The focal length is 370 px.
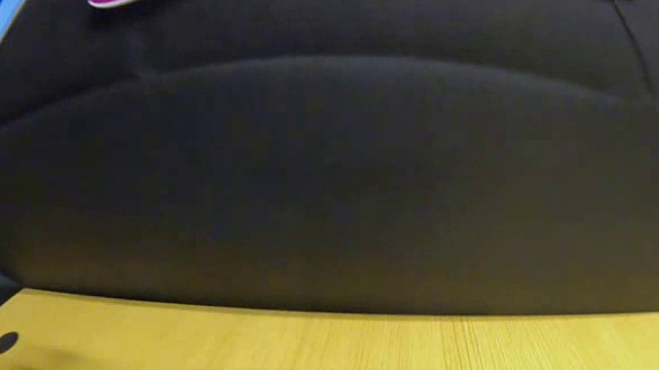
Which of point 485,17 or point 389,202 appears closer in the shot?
point 485,17

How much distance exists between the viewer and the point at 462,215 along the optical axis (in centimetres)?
24.6

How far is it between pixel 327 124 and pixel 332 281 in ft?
0.499

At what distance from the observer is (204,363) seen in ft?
0.867

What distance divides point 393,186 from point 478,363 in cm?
16.9

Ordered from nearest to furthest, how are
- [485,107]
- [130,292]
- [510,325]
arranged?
1. [485,107]
2. [510,325]
3. [130,292]

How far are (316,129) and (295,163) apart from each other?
31 millimetres

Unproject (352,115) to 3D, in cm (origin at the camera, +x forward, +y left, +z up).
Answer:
(22.4, -1.2, 4.9)

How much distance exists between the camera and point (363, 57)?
0.205m

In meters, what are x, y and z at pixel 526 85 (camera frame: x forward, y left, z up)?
(0.194, -0.113, 0.076)

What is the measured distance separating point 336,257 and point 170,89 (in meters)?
0.193

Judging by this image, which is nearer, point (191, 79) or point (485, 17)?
point (485, 17)

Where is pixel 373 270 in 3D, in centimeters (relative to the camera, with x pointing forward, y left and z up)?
(28.5, -3.5, -7.8)

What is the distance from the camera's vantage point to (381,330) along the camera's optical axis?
289 mm

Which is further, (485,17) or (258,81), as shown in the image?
(258,81)

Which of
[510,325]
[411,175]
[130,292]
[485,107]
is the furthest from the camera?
[130,292]

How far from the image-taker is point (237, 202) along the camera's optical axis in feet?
0.880

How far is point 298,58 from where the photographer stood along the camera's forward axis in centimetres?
21.0

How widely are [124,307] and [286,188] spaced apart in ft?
0.930

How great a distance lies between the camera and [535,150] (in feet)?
0.696

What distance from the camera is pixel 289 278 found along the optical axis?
30.5 centimetres

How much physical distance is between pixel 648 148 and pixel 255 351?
36.3 cm

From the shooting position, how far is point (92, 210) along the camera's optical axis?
29.2 centimetres
